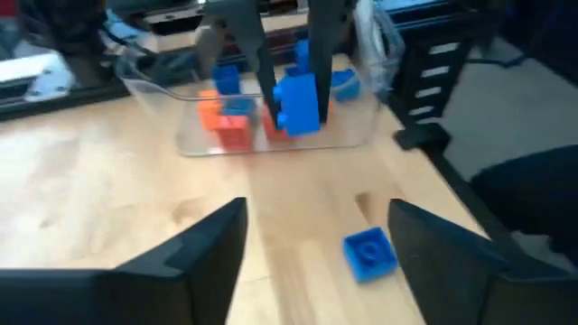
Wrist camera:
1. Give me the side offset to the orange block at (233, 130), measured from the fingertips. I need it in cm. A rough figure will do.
About 7 centimeters to the left.
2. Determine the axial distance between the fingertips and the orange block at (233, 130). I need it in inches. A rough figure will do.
8 inches along the approach axis.
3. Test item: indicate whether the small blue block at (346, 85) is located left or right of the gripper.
Right, that's it.
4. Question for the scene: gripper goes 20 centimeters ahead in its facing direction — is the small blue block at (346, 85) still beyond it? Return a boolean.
True
